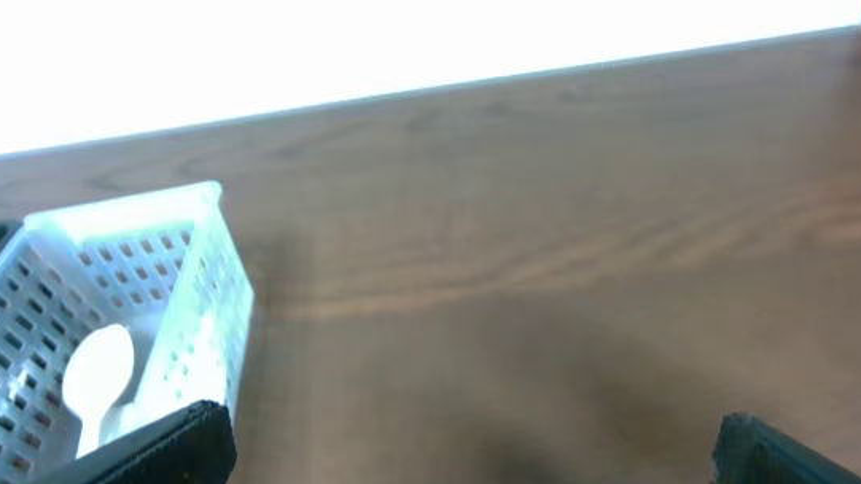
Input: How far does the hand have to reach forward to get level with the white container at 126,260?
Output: Still 237 millimetres.
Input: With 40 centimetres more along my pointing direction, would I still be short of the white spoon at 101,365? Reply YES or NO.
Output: NO
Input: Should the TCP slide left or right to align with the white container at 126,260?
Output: Confirmed: left.
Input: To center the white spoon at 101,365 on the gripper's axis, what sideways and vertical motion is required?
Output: The in-plane displacement from the gripper axis to the white spoon at 101,365 amounts to 228 millimetres to the left and 119 millimetres down.
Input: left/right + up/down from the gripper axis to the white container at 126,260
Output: It's 230 millimetres to the left and 71 millimetres down.
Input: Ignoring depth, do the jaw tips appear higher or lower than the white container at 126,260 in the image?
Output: In the image, the jaw tips appear lower than the white container at 126,260.
